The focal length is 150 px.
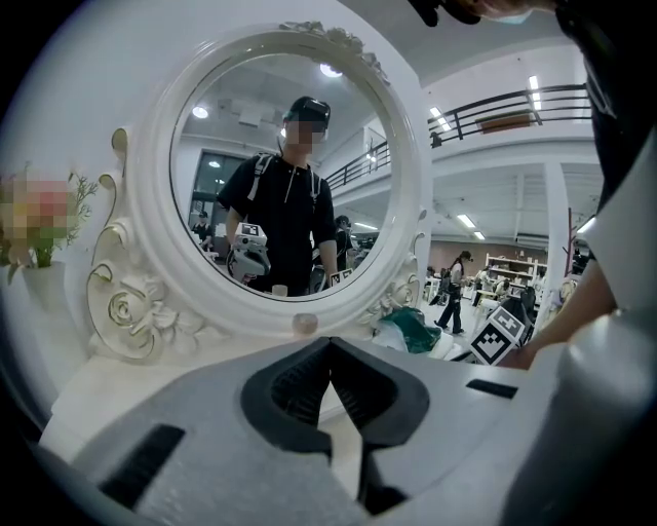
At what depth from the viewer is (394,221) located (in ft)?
1.144

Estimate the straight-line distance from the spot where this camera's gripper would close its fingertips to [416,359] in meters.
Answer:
0.056

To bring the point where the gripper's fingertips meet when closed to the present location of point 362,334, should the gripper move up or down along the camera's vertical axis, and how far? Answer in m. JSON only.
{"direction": "down", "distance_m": 0.097}

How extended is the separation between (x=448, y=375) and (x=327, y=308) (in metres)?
0.206

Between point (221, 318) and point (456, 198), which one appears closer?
point (221, 318)

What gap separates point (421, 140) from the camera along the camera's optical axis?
0.409 meters

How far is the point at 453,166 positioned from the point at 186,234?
313.8cm

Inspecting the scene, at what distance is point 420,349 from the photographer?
240 millimetres

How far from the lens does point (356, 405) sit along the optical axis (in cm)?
7.2

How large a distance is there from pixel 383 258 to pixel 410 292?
0.118 metres

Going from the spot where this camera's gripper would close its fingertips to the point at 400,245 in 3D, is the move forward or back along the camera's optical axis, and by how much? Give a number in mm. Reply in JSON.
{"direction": "forward", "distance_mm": 215}

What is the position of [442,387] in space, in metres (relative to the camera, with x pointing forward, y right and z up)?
(0.043, 0.045, -0.050)

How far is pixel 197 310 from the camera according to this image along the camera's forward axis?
151mm

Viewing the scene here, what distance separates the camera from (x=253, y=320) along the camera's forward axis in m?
0.186

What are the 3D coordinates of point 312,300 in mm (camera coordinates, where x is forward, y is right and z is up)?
(260, -28, -67)

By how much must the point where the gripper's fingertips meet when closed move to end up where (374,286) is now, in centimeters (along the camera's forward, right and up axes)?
(18.1, 8.0, 0.6)

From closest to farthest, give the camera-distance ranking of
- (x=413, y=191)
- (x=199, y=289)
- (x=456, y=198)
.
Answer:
(x=199, y=289), (x=413, y=191), (x=456, y=198)

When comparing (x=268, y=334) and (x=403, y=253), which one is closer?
(x=268, y=334)

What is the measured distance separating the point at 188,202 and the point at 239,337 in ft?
17.790

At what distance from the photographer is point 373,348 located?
89 millimetres

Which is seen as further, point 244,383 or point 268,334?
point 268,334

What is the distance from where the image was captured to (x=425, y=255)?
485 mm

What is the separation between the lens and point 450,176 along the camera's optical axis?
1.997 metres

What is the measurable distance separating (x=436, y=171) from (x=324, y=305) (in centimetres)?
308.9

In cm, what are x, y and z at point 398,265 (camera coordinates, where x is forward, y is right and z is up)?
(32.2, 15.3, -0.8)

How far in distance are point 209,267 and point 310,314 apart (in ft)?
0.475

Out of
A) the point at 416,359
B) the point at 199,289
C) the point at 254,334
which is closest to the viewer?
the point at 416,359
